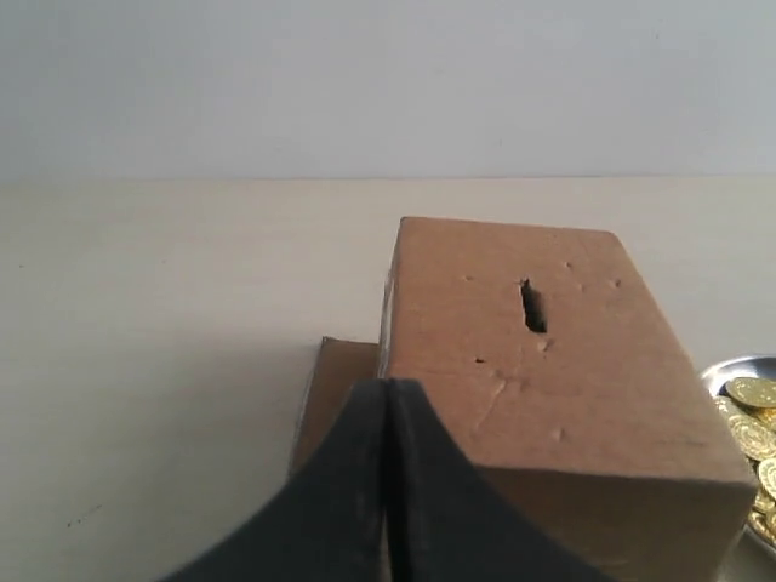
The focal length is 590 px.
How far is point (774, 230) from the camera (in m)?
0.61
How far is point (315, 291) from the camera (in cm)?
48.9
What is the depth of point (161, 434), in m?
0.35
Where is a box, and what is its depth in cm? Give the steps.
Location: (558, 351)
Edge pixels: (408, 217), (734, 537)
Span in the image = sqrt((734 - 408)^2 + (537 - 217)^2) = 457 px
True span: about 22.6 cm
Distance from the camera = focal length * true span / span in the image = 590 * 22.6 / 457 = 29.2 cm
